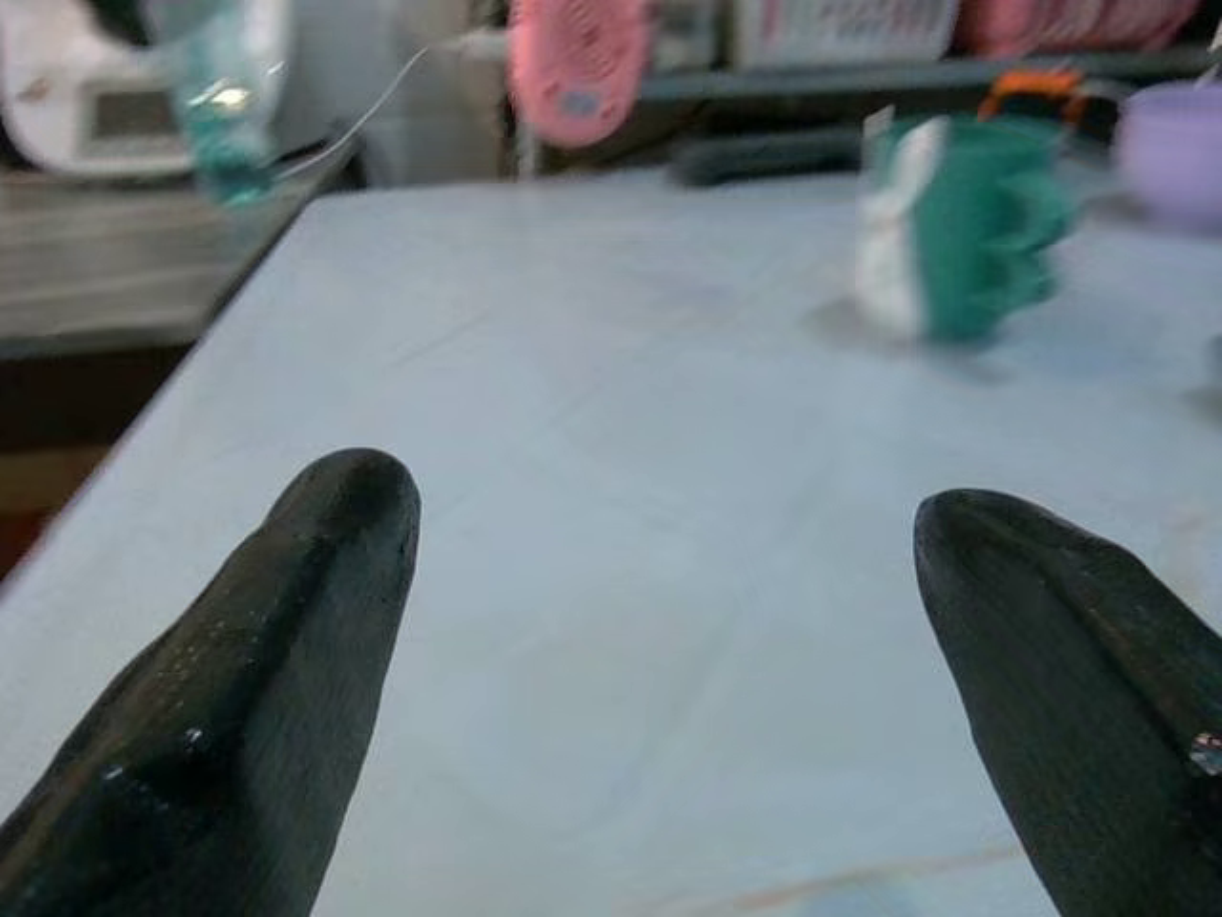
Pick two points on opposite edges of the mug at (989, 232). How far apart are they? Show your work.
Real size ≈ 8.4 cm
Edge pixels: (861, 222), (1059, 238)
Size in pixels = sqrt((1059 - 861)^2 + (238 - 222)^2) = 199 px
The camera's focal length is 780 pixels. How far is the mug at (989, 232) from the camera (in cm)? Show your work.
Distance = focal length * real size / size in pixels = 780 * 8.4 / 199 = 32.9 cm
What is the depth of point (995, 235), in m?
0.317
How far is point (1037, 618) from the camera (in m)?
0.074
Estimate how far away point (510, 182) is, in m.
0.730
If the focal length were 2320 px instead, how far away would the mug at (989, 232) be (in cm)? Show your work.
Distance = focal length * real size / size in pixels = 2320 * 8.4 / 199 = 97.9 cm
